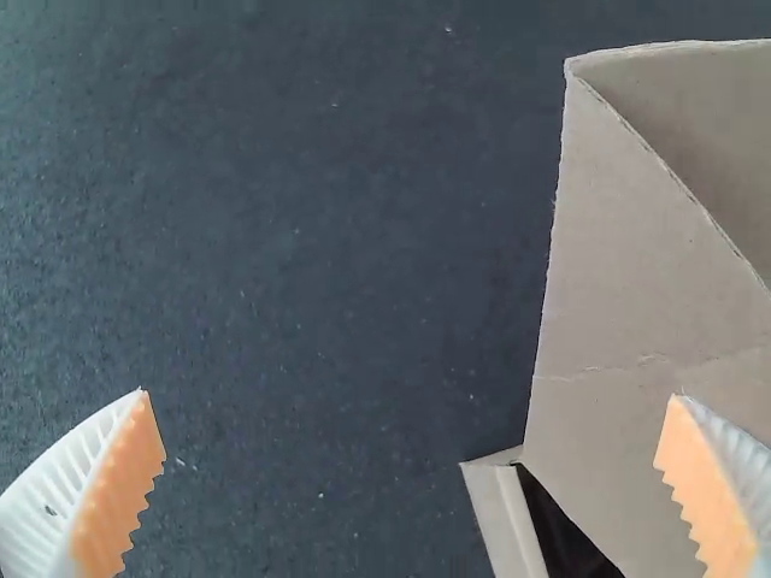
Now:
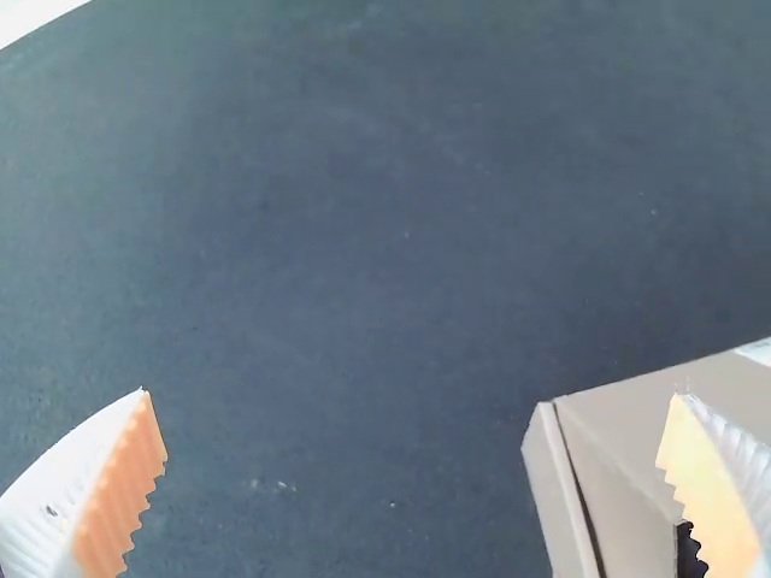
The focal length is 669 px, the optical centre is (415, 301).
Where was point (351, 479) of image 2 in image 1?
[264, 457]
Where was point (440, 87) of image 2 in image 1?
out of view
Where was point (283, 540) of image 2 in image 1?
[181, 533]
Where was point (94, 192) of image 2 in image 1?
out of view
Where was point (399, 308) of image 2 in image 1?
[333, 218]
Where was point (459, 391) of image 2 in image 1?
[410, 340]
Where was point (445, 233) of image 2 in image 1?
[399, 116]
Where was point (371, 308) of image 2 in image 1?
[295, 217]
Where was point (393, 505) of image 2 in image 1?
[319, 494]
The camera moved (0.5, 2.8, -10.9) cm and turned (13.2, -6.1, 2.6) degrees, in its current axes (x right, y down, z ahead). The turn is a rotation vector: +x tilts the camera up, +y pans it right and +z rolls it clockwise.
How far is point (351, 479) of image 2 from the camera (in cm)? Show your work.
Same point in image 1: (264, 457)
Lens distortion: too large to triangulate
Depth: about 35.8 cm
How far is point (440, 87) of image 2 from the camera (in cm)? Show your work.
Same point in image 1: out of view, so can't triangulate
Depth: about 50.0 cm
